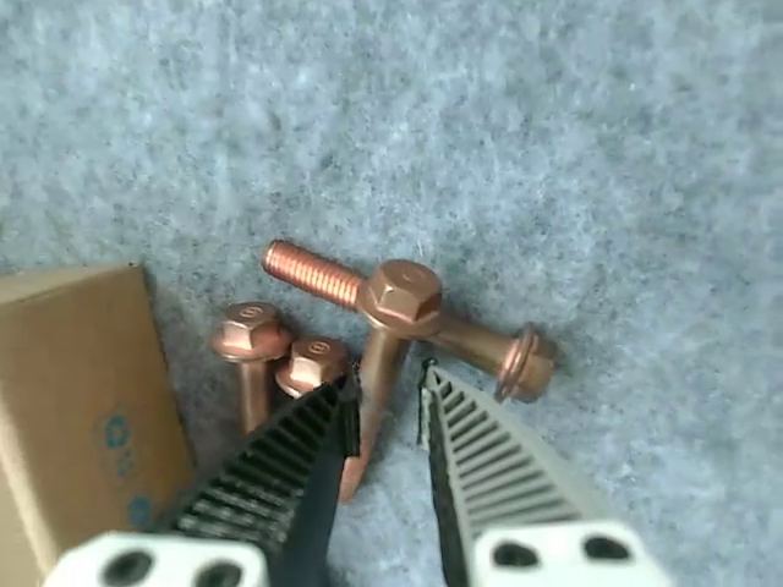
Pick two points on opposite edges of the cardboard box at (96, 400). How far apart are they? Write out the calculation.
Physical size ≈ 6.3 cm
Endpoints: (96, 268), (96, 532)
Size in the image = 532 - 268 = 264 px
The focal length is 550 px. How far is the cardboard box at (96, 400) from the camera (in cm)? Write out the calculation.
Depth = focal length * physical size / size in the image = 550 * 6.3 / 264 = 13.1 cm
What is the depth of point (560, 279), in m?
0.13
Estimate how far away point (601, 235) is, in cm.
12.7
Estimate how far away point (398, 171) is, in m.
0.13
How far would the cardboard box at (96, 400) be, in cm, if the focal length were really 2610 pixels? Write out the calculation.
Depth = focal length * physical size / size in the image = 2610 * 6.3 / 264 = 62.3 cm
